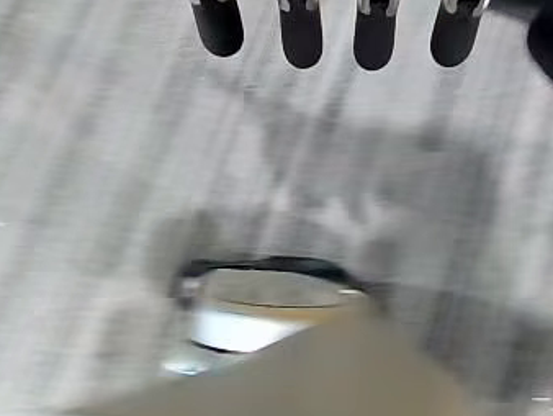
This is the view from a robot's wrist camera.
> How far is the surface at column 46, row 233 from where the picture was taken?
The depth is 0.536 m.
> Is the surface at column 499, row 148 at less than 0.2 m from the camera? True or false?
False
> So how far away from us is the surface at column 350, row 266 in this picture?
0.509 m or so.
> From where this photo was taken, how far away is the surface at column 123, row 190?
About 0.536 m.
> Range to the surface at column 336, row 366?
Around 0.202 m.
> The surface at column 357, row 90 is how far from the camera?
That's 0.541 m.
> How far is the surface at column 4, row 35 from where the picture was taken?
Somewhere near 0.564 m.
